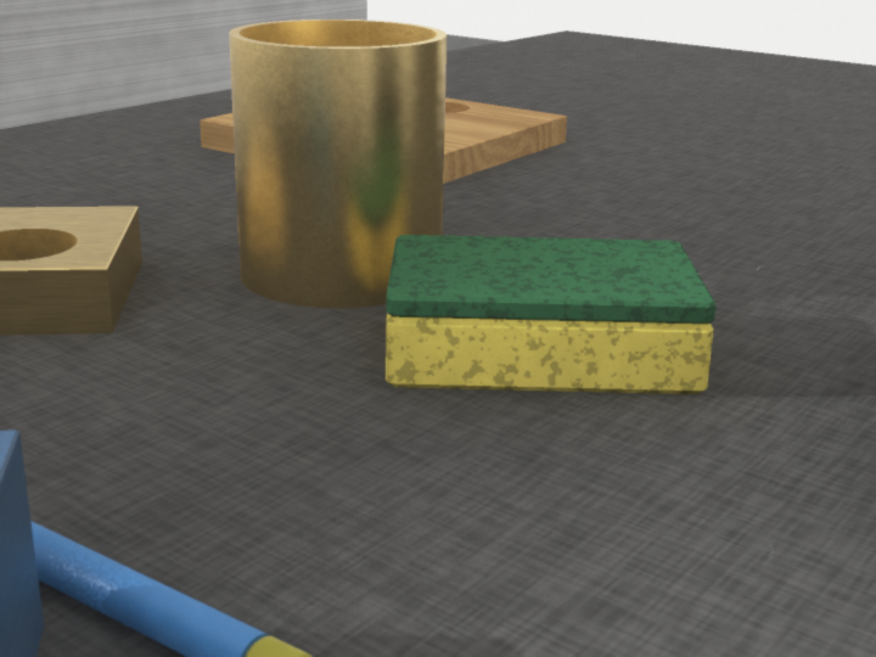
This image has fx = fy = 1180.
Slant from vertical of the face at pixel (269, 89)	0 deg
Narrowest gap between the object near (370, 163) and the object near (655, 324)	11 millimetres
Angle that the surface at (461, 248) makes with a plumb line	90 deg
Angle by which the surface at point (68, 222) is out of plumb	90 deg
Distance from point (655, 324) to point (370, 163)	103 millimetres
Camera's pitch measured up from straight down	68 deg
